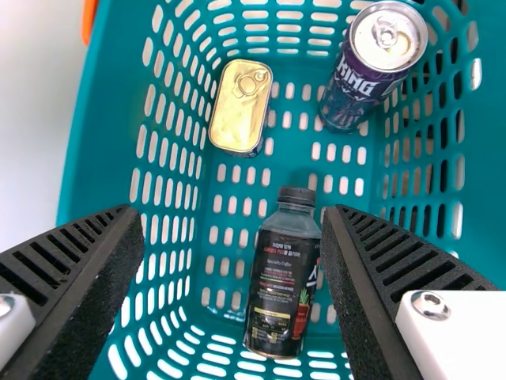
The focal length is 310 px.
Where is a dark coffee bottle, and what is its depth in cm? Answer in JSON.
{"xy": [284, 277], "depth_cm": 28.9}
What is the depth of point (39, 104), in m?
0.310
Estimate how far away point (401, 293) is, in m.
0.076
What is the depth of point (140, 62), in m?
0.226
